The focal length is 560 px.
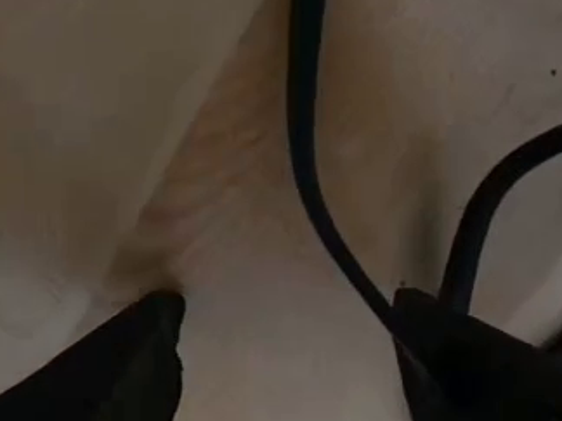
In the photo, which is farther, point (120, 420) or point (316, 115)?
point (316, 115)

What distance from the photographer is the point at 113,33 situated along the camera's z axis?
8.5cm

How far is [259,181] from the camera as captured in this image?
0.332ft

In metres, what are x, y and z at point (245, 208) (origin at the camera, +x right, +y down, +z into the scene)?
(-0.007, 0.000, 0.103)

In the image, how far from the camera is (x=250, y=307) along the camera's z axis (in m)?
0.11

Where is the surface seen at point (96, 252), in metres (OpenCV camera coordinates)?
(-0.033, 0.007, 0.098)

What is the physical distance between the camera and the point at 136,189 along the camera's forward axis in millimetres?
96

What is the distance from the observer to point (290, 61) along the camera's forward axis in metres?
0.09

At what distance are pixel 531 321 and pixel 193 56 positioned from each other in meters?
0.10

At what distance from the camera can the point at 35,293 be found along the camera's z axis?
9.8 cm

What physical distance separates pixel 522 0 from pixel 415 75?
0.86 inches

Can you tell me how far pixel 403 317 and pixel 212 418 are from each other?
50 millimetres

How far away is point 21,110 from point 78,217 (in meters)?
0.02

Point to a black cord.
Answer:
[306, 160]

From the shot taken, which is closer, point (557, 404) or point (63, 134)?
point (557, 404)

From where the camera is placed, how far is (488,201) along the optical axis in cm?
11.4

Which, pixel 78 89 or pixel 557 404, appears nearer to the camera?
pixel 557 404

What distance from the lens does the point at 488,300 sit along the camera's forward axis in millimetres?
127
